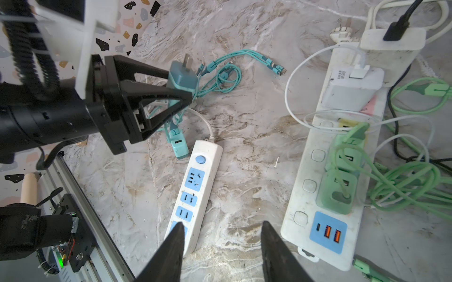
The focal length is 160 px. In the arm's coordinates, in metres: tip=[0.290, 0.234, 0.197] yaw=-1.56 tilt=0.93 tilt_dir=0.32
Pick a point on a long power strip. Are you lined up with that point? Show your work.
Long power strip: pixel (190, 206)
Spot straight below the gripper: (266, 220)
Offset right in the picture ≈ -0.121 m
Offset up in the picture ≈ 0.019 m
Picture right, in the arm's axes = (cos(yaw), sin(yaw)) = (cos(-1.56), sin(-1.56)) = (0.011, -1.000)
Picture up, in the arm's axes = (-sin(yaw), cos(yaw)) = (1.000, 0.011)
Move = offset right × picture right + offset up × picture up = -0.121 × (0.011, -1.000) + 0.019 × (1.000, 0.011) = (0.018, 0.121) m
Target = tip + move = (0.290, 0.234) + (0.018, 0.121) = (0.308, 0.355) m
Length of the move = √(0.018² + 0.121²) = 0.122 m
Lined up (within 0.02 m)? 0.122 ≥ 0.02, so no
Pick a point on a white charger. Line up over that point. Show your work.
White charger: pixel (349, 92)
Spot straight below the gripper: (266, 220)
Offset right in the picture ≈ 0.123 m
Offset up in the picture ≈ 0.136 m
Picture right, in the arm's axes = (cos(yaw), sin(yaw)) = (cos(-1.56), sin(-1.56)) = (0.011, -1.000)
Picture up, in the arm's axes = (-sin(yaw), cos(yaw)) = (1.000, 0.011)
Move = offset right × picture right + offset up × picture up = 0.123 × (0.011, -1.000) + 0.136 × (1.000, 0.011) = (0.137, -0.122) m
Target = tip + move = (0.290, 0.234) + (0.137, -0.122) = (0.427, 0.112) m
Length of the move = √(0.137² + (-0.122)²) = 0.183 m
Lined up to begin with (within 0.02 m)? 0.183 ≥ 0.02, so no
